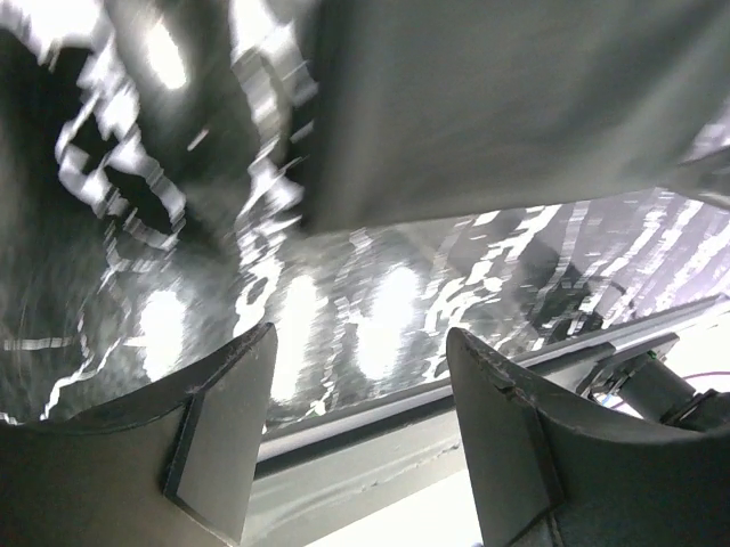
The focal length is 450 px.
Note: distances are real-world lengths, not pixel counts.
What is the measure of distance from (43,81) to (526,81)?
0.156 metres

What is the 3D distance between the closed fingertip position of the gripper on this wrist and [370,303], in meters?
0.056

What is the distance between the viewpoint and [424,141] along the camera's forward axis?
16.3 cm

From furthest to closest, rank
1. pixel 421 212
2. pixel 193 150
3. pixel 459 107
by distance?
1. pixel 421 212
2. pixel 459 107
3. pixel 193 150

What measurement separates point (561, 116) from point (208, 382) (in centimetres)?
18.3

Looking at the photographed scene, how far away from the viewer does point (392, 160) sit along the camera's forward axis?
161 millimetres

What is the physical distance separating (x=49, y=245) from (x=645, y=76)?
0.251m

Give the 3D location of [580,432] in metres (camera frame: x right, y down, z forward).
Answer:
(0.030, 0.022, 0.062)

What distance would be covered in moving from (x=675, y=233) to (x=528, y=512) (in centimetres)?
36.7

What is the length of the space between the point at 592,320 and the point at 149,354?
35.0cm

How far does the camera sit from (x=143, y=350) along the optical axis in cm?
15.4

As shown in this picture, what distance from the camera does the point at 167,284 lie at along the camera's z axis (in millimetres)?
143

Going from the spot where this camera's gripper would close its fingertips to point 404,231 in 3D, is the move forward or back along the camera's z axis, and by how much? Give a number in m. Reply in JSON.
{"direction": "forward", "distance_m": 0.038}

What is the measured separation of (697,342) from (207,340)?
80.0cm

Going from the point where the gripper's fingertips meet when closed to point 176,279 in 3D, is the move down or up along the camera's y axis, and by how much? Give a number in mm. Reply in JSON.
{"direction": "up", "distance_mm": 19}

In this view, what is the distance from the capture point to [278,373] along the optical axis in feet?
0.659

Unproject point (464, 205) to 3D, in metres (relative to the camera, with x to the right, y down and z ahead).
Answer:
(0.043, -0.032, 0.197)

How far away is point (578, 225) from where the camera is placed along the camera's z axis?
263 mm

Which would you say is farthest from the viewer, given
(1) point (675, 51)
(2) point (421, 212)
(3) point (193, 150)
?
(1) point (675, 51)

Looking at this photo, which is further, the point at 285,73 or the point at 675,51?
the point at 675,51

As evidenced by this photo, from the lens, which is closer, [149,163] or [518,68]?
[149,163]

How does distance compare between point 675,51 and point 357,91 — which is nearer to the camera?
point 357,91

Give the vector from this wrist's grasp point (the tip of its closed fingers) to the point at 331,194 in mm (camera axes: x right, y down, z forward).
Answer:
(-10, -48, 6)

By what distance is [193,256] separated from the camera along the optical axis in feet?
0.466

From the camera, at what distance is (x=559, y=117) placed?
194mm

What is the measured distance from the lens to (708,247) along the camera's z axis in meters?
0.430

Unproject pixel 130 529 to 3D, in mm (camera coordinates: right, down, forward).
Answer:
(-35, 37, 65)
